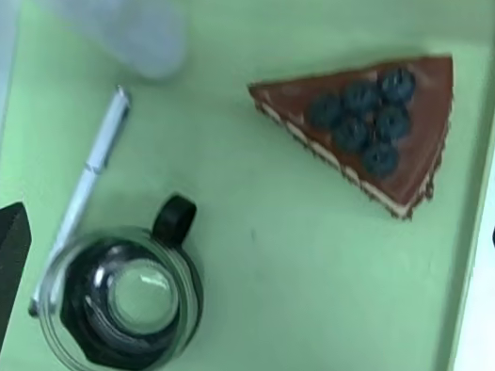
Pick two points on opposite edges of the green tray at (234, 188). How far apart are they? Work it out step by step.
Actual span ≈ 26.5 cm
Edge pixels: (2, 147), (476, 231)
Apparent span = sqrt((476 - 2)^2 + (231 - 147)^2) = 481 px
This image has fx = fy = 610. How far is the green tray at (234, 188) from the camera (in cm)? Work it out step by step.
Distance from the camera = focal length * actual span / apparent span = 610 * 26.5 / 481 = 33.6 cm
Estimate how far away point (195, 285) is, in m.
0.324
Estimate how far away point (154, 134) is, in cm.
33.9
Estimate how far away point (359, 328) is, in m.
0.315
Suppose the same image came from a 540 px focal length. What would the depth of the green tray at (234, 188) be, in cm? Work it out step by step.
Distance from the camera = focal length * actual span / apparent span = 540 * 26.5 / 481 = 29.8 cm
